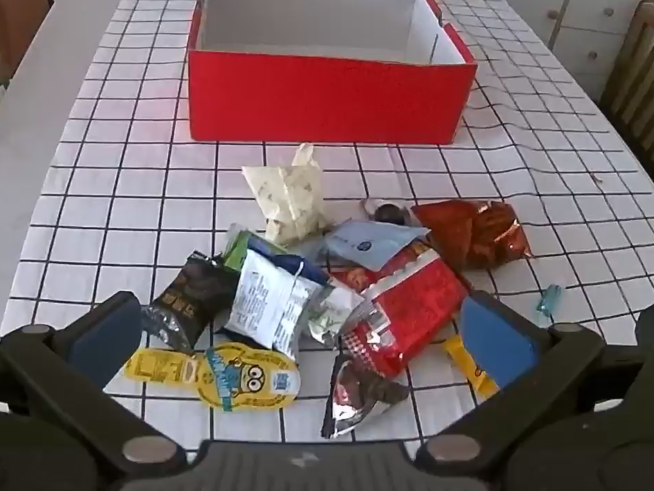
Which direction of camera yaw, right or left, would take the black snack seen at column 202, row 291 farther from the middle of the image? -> right
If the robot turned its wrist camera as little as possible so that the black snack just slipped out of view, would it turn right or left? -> right
